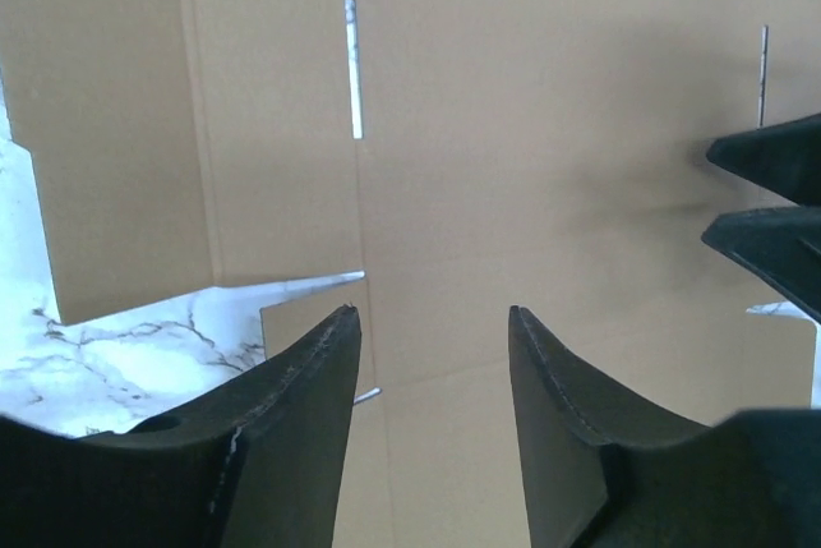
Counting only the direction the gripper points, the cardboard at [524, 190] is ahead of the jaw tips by 4.9 in.
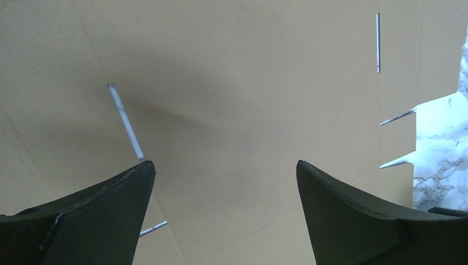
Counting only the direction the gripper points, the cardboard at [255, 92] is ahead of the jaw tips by 3.2 in.
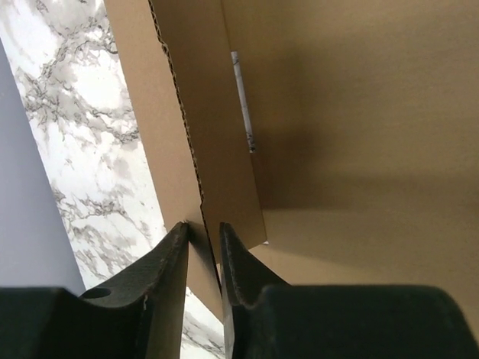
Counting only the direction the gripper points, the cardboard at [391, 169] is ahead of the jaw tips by 0.9 in.
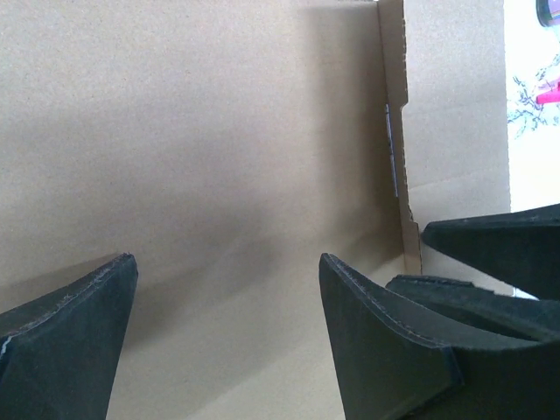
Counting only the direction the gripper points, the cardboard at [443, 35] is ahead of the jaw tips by 3.8 in.
